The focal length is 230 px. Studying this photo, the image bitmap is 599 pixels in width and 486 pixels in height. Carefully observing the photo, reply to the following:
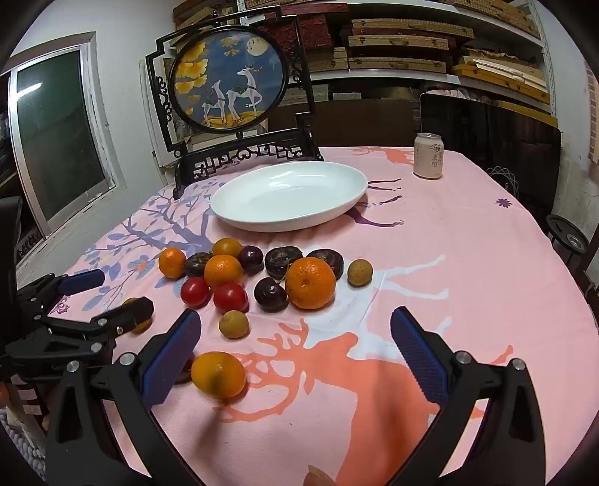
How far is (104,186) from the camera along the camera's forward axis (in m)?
1.027

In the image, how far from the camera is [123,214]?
1.107m

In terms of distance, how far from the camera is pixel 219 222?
1.198ft

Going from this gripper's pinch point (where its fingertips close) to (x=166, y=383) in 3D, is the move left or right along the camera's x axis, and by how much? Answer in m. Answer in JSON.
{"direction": "left", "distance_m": 0.052}

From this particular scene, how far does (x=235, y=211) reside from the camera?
37.6cm

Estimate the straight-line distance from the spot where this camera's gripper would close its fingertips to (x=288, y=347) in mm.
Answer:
64

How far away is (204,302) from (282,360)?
11.0 centimetres

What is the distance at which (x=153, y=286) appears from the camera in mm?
255

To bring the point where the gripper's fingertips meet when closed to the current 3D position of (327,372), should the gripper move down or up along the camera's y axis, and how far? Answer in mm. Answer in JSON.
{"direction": "down", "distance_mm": 58}

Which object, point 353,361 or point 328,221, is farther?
point 328,221

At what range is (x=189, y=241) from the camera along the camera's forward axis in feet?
1.087

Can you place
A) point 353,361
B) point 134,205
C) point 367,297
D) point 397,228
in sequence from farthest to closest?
point 134,205 > point 397,228 > point 367,297 > point 353,361

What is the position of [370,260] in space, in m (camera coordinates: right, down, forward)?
(0.081, 0.018, 0.244)

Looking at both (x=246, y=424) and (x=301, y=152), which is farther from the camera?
(x=301, y=152)

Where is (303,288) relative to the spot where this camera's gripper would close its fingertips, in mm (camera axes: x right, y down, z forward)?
(4, 0, 59)

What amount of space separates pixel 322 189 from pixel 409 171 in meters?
0.216

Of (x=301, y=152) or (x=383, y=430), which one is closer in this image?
(x=383, y=430)

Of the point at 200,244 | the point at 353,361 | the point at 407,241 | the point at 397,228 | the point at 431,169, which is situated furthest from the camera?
the point at 431,169

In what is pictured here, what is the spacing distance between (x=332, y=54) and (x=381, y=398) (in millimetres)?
1345

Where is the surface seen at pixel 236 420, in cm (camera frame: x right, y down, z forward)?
(-4.2, 12.3, 12.2)

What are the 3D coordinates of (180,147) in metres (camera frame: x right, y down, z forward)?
(-0.313, -0.260, 0.525)

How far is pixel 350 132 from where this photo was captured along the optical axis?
43.76 inches

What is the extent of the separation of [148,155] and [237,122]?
1096mm

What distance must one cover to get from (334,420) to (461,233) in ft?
0.873

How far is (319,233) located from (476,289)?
20.4cm

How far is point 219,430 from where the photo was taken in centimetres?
11.5

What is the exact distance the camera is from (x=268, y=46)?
0.415 metres
